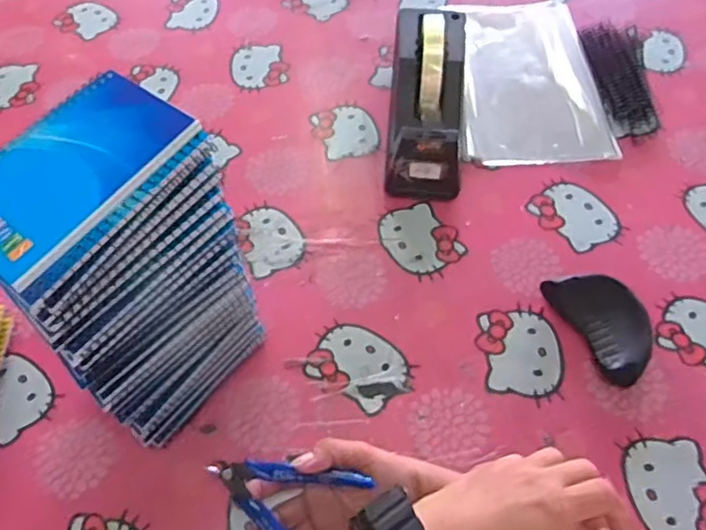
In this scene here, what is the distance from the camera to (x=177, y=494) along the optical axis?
523 mm

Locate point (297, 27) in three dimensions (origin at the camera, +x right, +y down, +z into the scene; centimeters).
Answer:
(-7.6, -31.9, 78.7)

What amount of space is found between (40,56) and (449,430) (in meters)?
0.67

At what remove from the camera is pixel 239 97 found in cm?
72.3

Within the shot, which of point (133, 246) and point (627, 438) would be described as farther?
point (627, 438)

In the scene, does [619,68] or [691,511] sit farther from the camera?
[619,68]

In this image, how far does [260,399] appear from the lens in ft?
1.84

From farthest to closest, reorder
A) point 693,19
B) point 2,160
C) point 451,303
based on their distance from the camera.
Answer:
point 693,19, point 451,303, point 2,160

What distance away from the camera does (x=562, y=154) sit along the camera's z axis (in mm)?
687

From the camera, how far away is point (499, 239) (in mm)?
644

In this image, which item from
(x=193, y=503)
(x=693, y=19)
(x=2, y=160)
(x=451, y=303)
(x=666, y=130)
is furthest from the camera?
(x=693, y=19)

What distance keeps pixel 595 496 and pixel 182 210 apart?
1.033ft

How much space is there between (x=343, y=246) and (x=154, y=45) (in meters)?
0.39

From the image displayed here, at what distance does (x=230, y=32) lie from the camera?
0.78 meters

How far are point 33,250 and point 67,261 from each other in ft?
0.06

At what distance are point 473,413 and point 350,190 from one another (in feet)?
0.83

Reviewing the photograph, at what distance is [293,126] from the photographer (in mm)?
706

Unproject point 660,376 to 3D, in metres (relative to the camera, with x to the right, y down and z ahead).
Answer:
(0.265, 0.092, 0.580)

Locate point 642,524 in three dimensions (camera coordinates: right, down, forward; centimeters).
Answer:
(22.1, 19.5, 53.1)

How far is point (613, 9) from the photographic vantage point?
0.81m

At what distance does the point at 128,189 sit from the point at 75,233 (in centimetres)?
3.5

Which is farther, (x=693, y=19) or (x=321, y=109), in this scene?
(x=693, y=19)

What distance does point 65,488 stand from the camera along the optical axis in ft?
1.72
